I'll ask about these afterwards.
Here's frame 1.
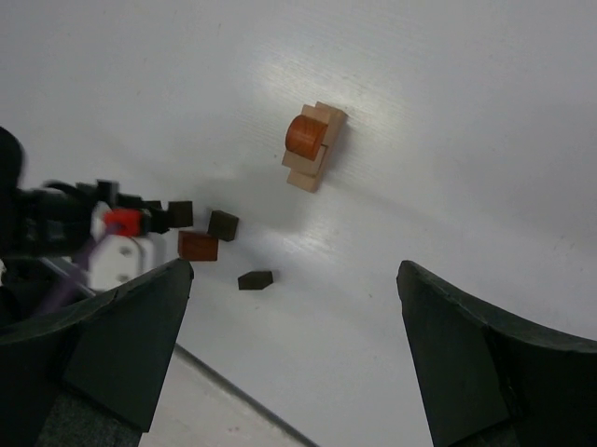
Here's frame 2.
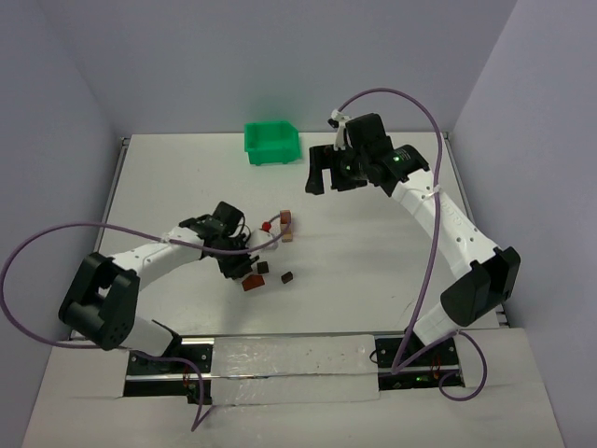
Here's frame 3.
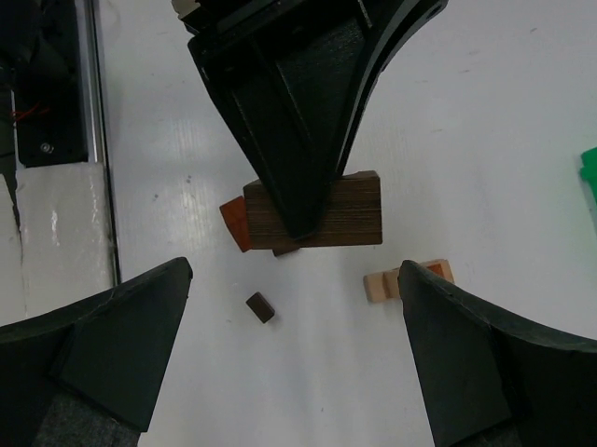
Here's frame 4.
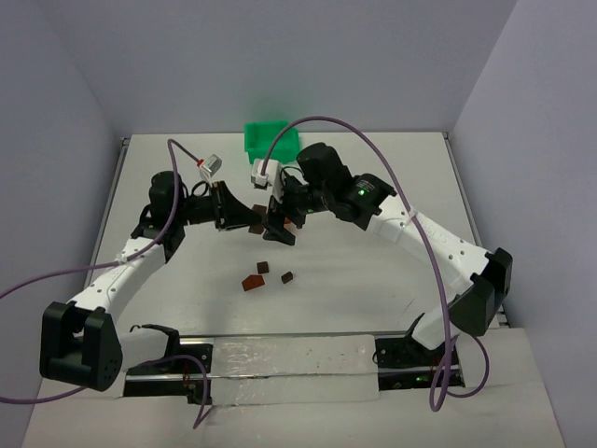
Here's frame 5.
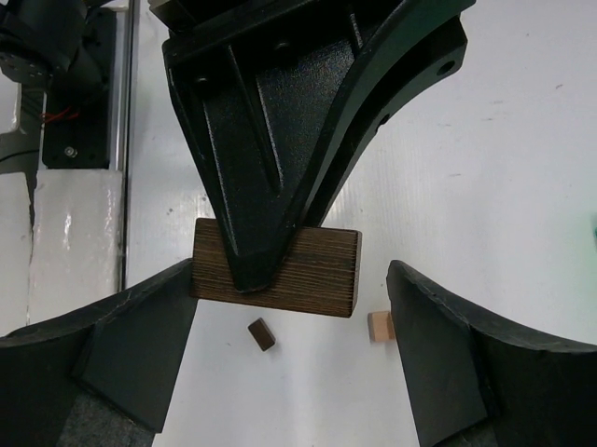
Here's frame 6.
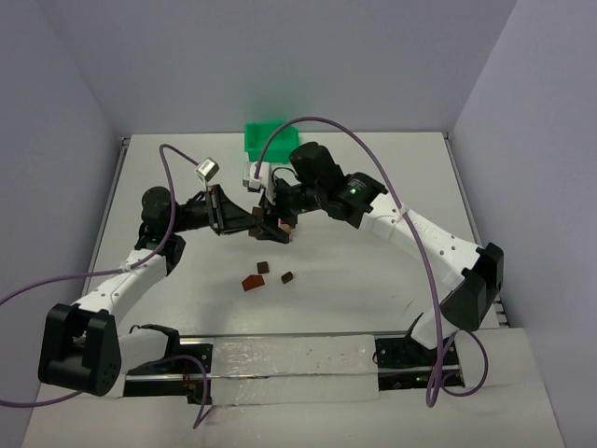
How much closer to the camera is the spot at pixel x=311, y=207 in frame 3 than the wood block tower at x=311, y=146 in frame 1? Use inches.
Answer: 7.1 in
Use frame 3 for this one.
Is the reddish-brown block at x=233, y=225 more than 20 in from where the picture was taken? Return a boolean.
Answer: false
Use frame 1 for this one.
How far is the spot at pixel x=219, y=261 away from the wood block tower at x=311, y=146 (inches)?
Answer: about 7.8 in
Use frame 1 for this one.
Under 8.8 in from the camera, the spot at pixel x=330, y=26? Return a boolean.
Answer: false
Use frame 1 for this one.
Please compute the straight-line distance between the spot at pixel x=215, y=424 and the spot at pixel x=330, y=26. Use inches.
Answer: about 19.5 in
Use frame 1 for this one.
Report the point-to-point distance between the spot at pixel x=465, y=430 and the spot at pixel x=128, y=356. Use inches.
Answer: about 3.5 in
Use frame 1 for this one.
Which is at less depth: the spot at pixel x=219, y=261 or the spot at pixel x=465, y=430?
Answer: the spot at pixel x=465, y=430
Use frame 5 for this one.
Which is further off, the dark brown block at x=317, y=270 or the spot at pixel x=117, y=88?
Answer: the spot at pixel x=117, y=88
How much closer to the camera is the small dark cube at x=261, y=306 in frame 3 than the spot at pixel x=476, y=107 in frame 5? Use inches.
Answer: 3.3 in
